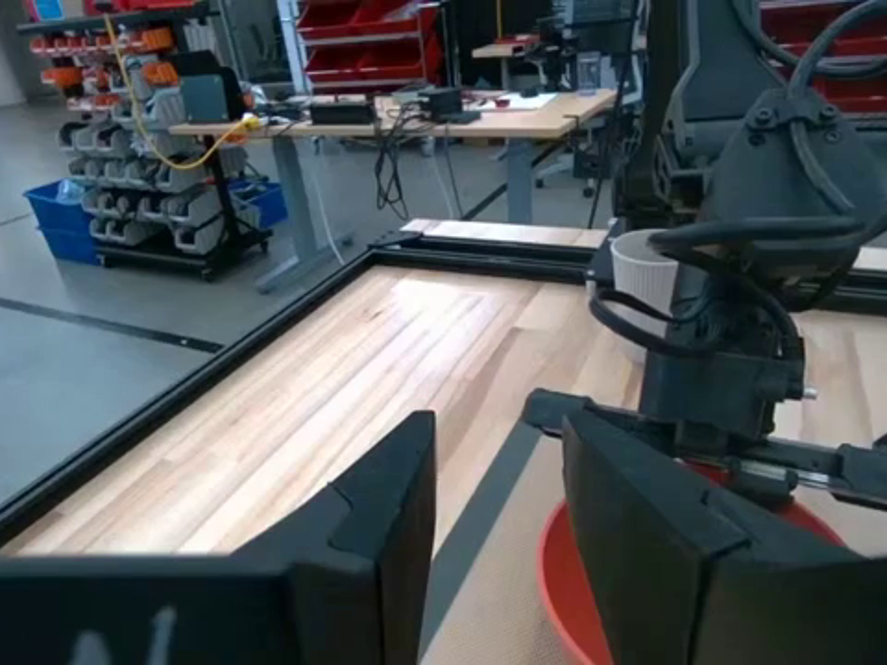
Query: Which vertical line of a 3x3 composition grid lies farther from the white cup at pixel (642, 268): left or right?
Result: left
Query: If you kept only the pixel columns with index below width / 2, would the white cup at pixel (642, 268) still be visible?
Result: no
